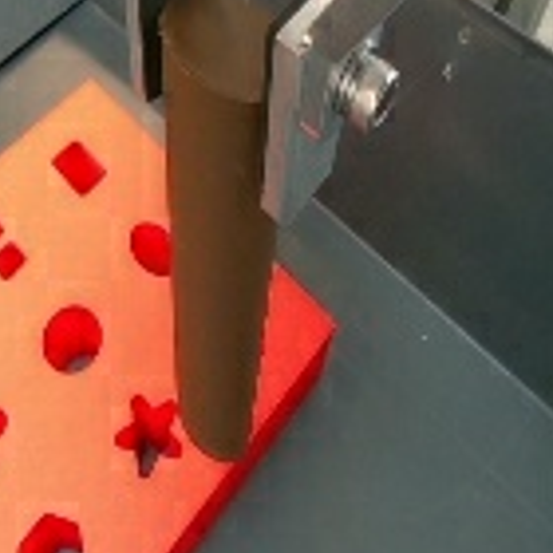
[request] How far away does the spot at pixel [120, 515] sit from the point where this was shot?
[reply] 12.4 in
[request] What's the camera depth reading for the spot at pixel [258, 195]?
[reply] 5.9 in
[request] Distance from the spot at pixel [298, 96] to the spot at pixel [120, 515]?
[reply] 9.8 in
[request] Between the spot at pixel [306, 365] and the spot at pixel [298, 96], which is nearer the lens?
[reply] The spot at pixel [298, 96]
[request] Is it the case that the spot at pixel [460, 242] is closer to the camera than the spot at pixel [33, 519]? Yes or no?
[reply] No
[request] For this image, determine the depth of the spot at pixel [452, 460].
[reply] 16.0 in
